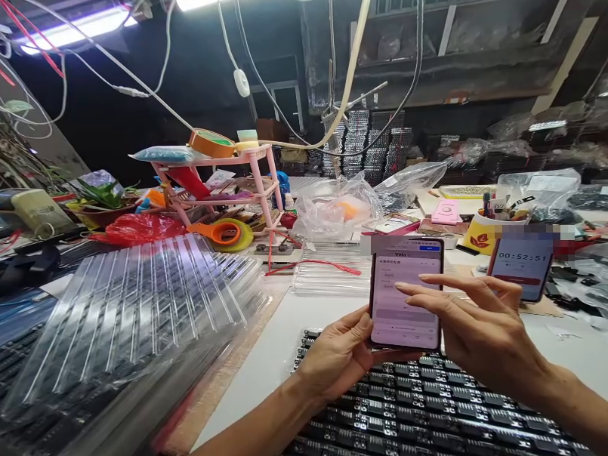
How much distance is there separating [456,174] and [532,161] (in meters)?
0.594

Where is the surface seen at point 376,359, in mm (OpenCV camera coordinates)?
(82, 199, 250)

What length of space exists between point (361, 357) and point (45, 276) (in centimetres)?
69.2

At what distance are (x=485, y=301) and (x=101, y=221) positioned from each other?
1.027m

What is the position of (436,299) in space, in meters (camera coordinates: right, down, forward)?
(0.109, 0.079, 0.188)

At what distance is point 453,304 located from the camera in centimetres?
18.0

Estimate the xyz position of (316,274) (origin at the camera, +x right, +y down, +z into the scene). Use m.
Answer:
(0.027, 0.140, 0.516)

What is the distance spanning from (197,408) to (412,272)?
0.357 meters

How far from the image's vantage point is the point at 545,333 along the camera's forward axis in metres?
0.345

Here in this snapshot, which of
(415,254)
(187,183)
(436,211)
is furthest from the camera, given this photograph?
(436,211)

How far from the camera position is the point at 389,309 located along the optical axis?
0.252 metres

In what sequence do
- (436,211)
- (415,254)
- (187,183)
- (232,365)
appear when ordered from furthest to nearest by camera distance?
1. (436,211)
2. (187,183)
3. (232,365)
4. (415,254)

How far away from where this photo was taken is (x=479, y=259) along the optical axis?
0.551m

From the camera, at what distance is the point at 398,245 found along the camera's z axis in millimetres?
268

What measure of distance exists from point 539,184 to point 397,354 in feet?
2.627

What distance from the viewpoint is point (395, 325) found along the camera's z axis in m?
0.247

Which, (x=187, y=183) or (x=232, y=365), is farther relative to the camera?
(x=187, y=183)

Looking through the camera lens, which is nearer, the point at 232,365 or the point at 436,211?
the point at 232,365

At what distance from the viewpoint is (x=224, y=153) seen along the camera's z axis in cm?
60.1

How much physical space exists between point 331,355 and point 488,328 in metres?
0.141

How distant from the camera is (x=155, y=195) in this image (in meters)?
0.805

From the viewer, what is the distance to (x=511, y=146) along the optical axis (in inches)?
92.44

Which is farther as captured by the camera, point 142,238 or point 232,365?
point 142,238
